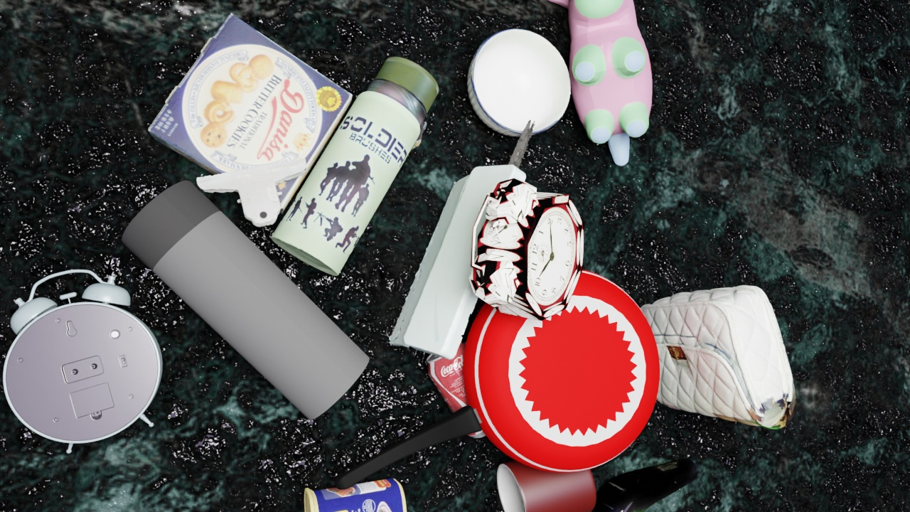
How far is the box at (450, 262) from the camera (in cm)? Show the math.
Opposite edges: (499, 165), (421, 351)
Physical size parallel to the image plane ≈ 20.4 cm
Size in the image = √((499 − 421)² + (351 − 165)²) = 202 px
Focal length ≈ 650 px
Distance from the camera = focal length × physical size ÷ size in the image = 650 × 20.4 ÷ 202 = 65.6 cm
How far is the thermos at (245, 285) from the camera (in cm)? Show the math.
Opposite edges: (148, 203), (342, 394)
Physical size parallel to the image plane ≈ 25.9 cm
Size in the image = √((342 − 148)² + (394 − 203)²) = 272 px
Distance from the camera = focal length × physical size ÷ size in the image = 650 × 25.9 ÷ 272 = 61.9 cm
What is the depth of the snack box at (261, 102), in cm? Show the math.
Opposite edges: (188, 71), (317, 157)
Physical size parallel to the image plane ≈ 15.6 cm
Size in the image = √((317 − 188)² + (157 − 71)²) = 155 px
Distance from the camera = focal length × physical size ÷ size in the image = 650 × 15.6 ÷ 155 = 65.4 cm
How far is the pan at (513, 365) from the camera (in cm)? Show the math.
Opposite edges: (338, 485), (639, 308)
Physical size parallel to the image plane ≈ 34.7 cm
Size in the image = √((639 − 338)² + (485 − 308)²) = 349 px
Distance from the camera = focal length × physical size ÷ size in the image = 650 × 34.7 ÷ 349 = 64.6 cm
